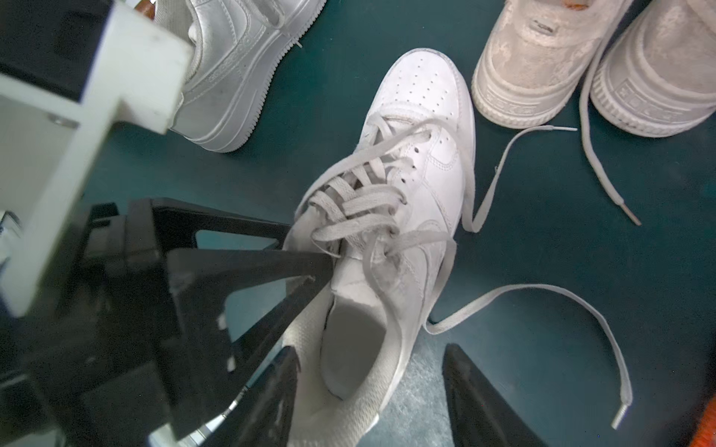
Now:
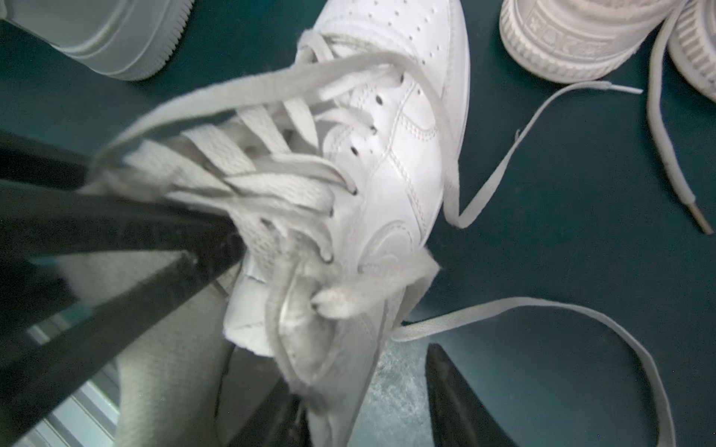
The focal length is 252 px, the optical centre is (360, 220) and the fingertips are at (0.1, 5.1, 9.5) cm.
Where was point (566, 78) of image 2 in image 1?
[519, 126]
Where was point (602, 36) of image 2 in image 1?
[531, 103]
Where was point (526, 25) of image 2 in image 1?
[485, 98]
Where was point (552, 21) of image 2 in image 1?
[498, 96]
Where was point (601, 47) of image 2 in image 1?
[533, 108]
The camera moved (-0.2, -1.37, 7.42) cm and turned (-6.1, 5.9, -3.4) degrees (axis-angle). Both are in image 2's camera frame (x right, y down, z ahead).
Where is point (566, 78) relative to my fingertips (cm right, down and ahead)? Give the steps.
Same point in image 1: (519, 126)
Lens distortion: small
Corrected for the turn = (519, 126) rotated by (6.1, -5.9, 3.4) degrees = (497, 110)
Parallax in x = 497 - 566 = -69 px
Pixels from centre = 497 - 360 = 137 px
Depth = (focal length × move right - pixels from centre × move ahead) / parallax = (252 × (-0.2) - 137 × 7.42) / (-69) = (-50.4 - 1016.54) / (-69) = -1066.94 / (-69) = 15.5 cm
Right of the camera ≈ 12.7 cm
Down from the camera ≈ -8.2 cm
Offset = (right, down, depth) - fingertips = (12.7, -8.2, 15.5) - (0.1, 5.1, 9.5) = (12.6, -13.3, 6.0) cm
Between the fingers? no
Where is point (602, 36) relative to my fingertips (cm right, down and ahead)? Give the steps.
Same point in image 1: (531, 103)
Lens distortion: small
Corrected for the turn = (531, 103) rotated by (6.1, -5.9, 3.4) degrees = (510, 87)
Parallax in x = 510 - 602 = -92 px
Pixels from centre = 510 - 360 = 150 px
Depth = (focal length × move right - pixels from centre × move ahead) / parallax = (252 × (-0.2) - 150 × 7.42) / (-92) = (-50.4 - 1113) / (-92) = -1163.4 / (-92) = 12.6 cm
Right of the camera ≈ 12.2 cm
Down from the camera ≈ -8.7 cm
Offset = (right, down, depth) - fingertips = (12.2, -8.7, 12.6) - (0.1, 5.1, 9.5) = (12.1, -13.8, 3.1) cm
Between the fingers? no
